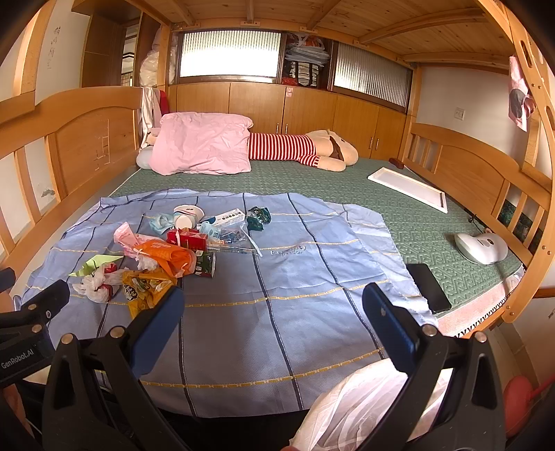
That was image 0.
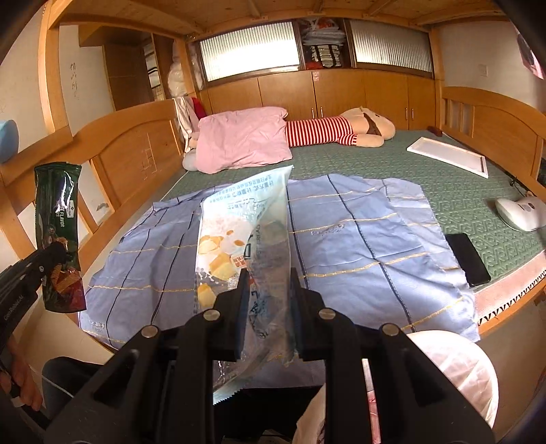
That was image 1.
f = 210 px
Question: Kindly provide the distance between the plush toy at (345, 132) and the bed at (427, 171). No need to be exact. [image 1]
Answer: 535 mm

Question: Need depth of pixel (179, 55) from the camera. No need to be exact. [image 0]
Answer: 1075 mm

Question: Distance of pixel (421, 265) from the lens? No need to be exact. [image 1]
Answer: 366 mm

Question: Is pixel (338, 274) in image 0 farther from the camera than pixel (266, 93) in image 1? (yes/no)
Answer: No

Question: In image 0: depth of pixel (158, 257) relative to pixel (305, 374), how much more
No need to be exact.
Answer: 92 mm

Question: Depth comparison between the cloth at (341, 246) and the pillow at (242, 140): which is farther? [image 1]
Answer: The pillow

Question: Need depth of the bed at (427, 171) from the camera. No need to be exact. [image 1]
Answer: 716 mm

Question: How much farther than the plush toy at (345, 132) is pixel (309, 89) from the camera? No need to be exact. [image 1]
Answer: 191 mm

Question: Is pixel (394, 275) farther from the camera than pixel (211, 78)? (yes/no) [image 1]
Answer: No

